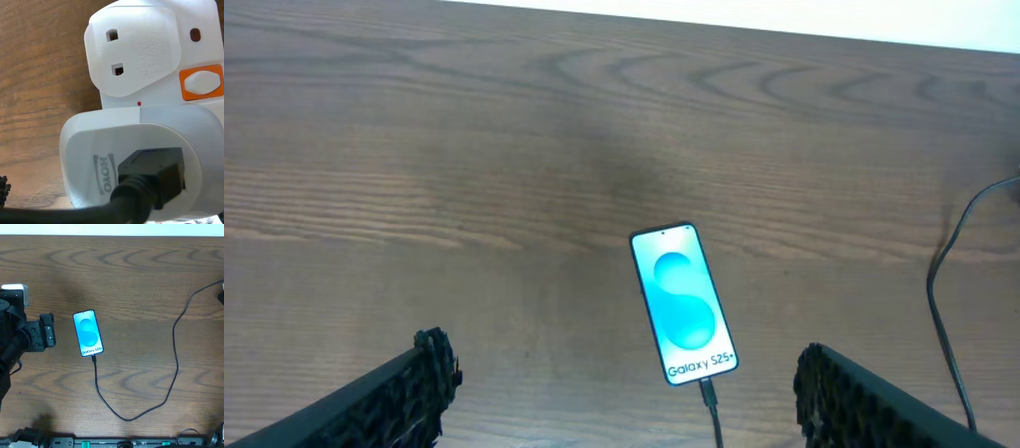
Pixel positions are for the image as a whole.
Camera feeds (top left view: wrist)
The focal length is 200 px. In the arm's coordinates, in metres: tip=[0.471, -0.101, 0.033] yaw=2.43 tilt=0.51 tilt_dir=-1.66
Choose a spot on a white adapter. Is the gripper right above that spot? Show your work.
White adapter: at (180, 134)
Going straight down, the gripper lands at: (97, 185)
Gap right in the image ≈ 0.035 m
Gap up in the image ≈ 0.027 m
Image right, in the arm's axes = (cos(yaw), sin(yaw)) = (cos(2.43), sin(2.43)) = (-0.757, 0.653)
Image up, in the arm's axes = (-sin(yaw), cos(yaw)) = (-0.653, -0.757)
Move = gap right × image right + gap up × image up = 0.035 × (-0.757, 0.653) + 0.027 × (-0.653, -0.757) = (-0.044, 0.002) m
Target = tip + move = (0.471, -0.101) + (-0.044, 0.002) = (0.427, -0.099) m
Distance to move = √((-0.044)² + 0.002²) = 0.044 m
Lined up (within 0.02 m)? 0.044 ≥ 0.02, so no
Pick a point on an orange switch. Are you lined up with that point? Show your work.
Orange switch: at (201, 83)
Going straight down, the gripper lands at: (97, 185)
Gap right in the image ≈ 0.047 m
Gap up in the image ≈ 0.048 m
Image right, in the arm's axes = (cos(yaw), sin(yaw)) = (cos(2.43), sin(2.43)) = (-0.757, 0.653)
Image up, in the arm's axes = (-sin(yaw), cos(yaw)) = (-0.653, -0.757)
Move = gap right × image right + gap up × image up = 0.047 × (-0.757, 0.653) + 0.048 × (-0.653, -0.757) = (-0.067, -0.006) m
Target = tip + move = (0.471, -0.101) + (-0.067, -0.006) = (0.404, -0.107) m
Distance to move = √((-0.067)² + (-0.006)²) = 0.067 m
Lined up (within 0.02 m)? 0.067 ≥ 0.02, so no
